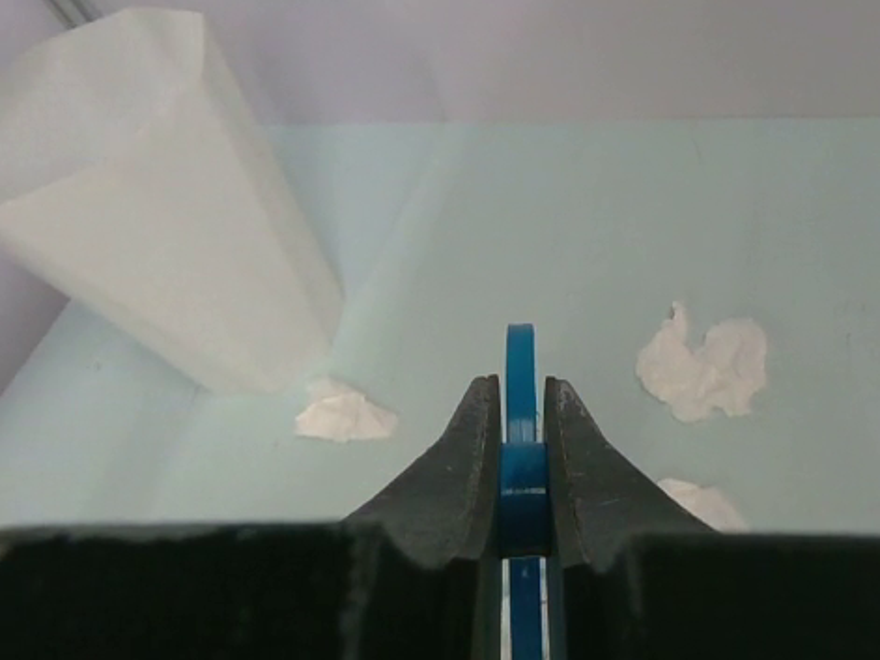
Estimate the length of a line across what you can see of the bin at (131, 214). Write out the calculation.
Physical size ≈ 19.8 cm
Opposite edges: (88, 307), (239, 87)
Size in pixels = √((239 − 88)² + (307 − 87)²) = 267 px
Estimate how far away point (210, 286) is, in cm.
55.5
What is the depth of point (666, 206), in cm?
69.2
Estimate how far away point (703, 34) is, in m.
0.679
